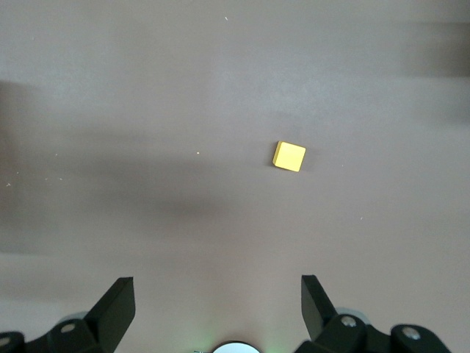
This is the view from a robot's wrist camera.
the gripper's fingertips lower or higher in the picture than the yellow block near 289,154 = Lower.
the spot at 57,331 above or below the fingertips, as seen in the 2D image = Below.
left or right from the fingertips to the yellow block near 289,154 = Right.
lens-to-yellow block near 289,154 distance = 0.567m.
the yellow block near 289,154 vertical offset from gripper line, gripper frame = Up: 0.058m.
